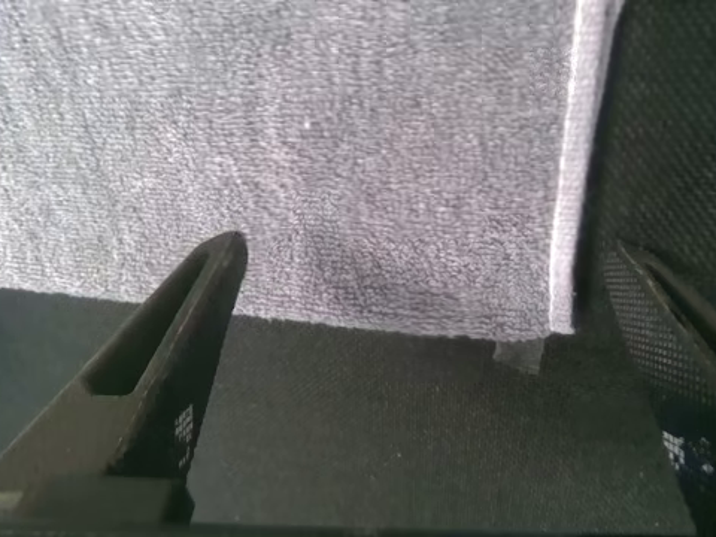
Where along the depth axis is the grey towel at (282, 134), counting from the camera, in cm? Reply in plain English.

The grey towel at (282, 134) is at a depth of 13.3 cm.

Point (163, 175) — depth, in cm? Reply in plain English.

In camera coordinates, point (163, 175) has a depth of 15.4 cm.

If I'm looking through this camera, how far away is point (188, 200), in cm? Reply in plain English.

Point (188, 200) has a depth from the camera of 15.5 cm.

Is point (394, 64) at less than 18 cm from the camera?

Yes

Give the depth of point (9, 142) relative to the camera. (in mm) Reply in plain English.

From where the picture was taken, point (9, 142) is about 171 mm away.

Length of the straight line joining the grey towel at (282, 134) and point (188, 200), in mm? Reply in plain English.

The distance of the grey towel at (282, 134) from point (188, 200) is about 42 mm.

